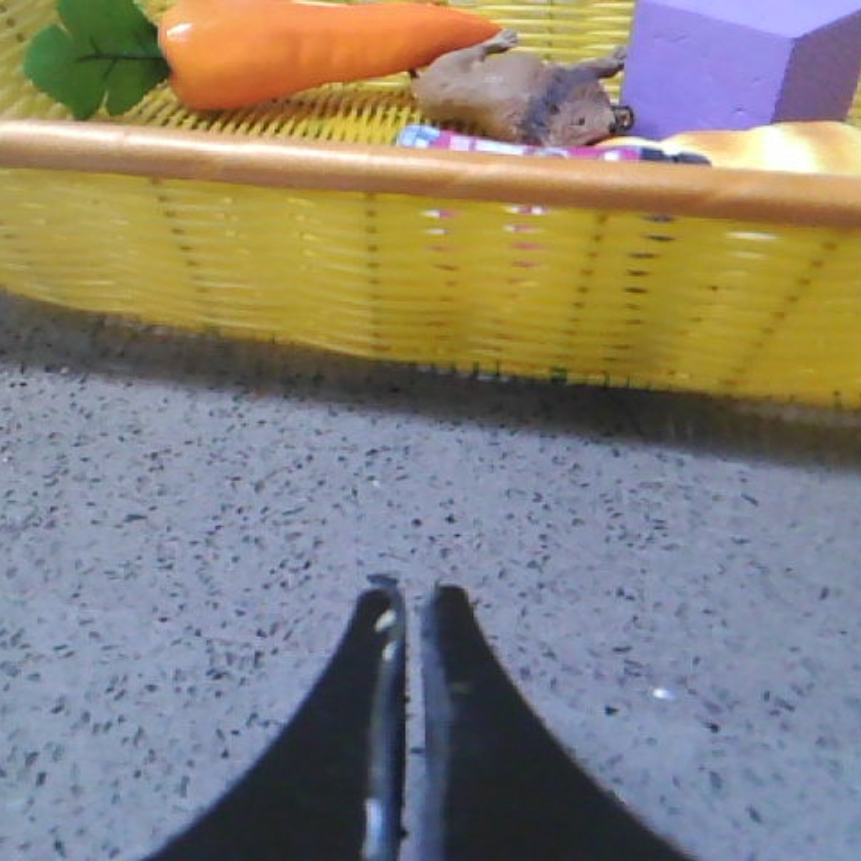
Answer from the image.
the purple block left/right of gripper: Right.
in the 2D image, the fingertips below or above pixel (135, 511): Below.
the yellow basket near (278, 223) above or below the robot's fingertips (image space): Above.
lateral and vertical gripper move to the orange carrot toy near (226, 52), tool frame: Left by 0.064m, then up by 0.081m.
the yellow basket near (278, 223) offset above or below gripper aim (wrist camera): Up by 0.044m.
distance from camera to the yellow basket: 0.181m.
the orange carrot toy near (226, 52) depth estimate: 0.338m.
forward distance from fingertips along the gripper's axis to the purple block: 0.229m.
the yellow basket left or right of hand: Left.
